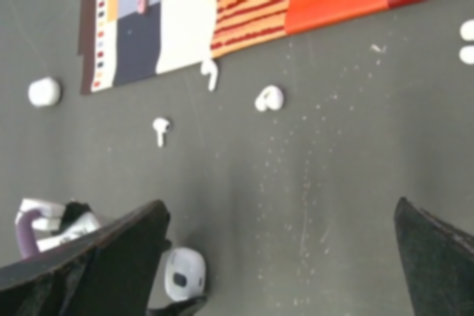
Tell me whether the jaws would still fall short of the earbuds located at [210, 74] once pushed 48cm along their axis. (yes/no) no
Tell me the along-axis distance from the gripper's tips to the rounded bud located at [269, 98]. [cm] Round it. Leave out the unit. 17
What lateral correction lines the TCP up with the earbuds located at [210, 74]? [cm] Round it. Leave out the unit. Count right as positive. -8
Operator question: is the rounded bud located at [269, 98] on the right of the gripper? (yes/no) no
